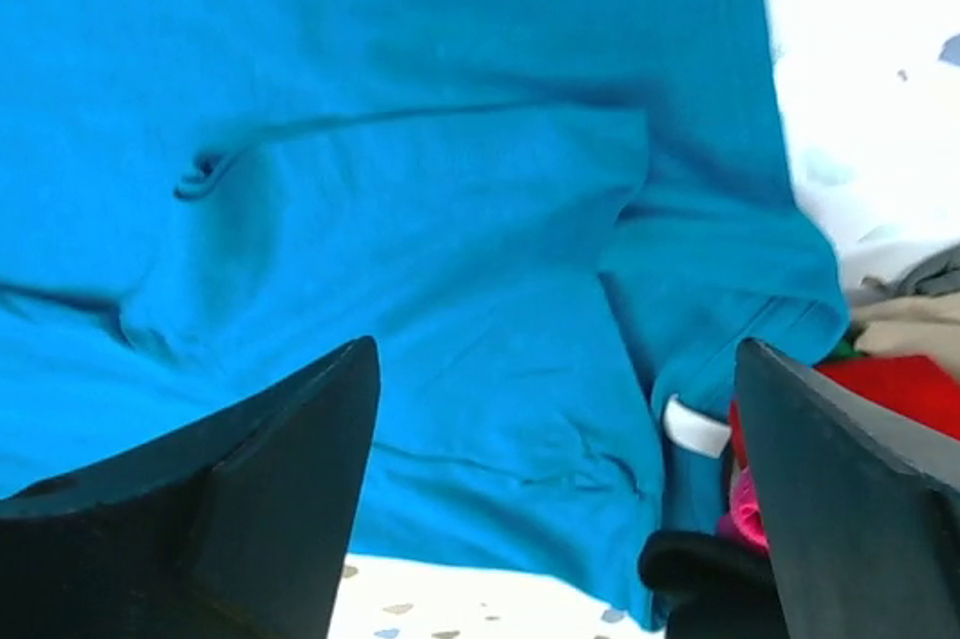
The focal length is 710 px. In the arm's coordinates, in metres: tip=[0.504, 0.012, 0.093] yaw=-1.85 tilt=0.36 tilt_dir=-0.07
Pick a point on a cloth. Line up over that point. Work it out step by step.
Cloth: pixel (424, 89)
Where the gripper would land: (576, 199)
Gap right in the image ≈ -0.044 m
Gap up in the image ≈ 0.033 m
Image right, in the arm's axes = (cos(yaw), sin(yaw)) = (cos(-1.85), sin(-1.85)) = (-0.276, -0.961)
Image up, in the arm's axes = (-sin(yaw), cos(yaw)) = (0.961, -0.276)
Move = gap right · image right + gap up · image up = -0.044 · (-0.276, -0.961) + 0.033 · (0.961, -0.276) = (0.044, 0.033) m
Goal = tip + move = (0.504, 0.012) + (0.044, 0.033) = (0.548, 0.045) m
Distance to move = √(0.044² + 0.033²) = 0.055 m
Lined up before the move (within 0.02 m)? 0.055 ≥ 0.02, so no
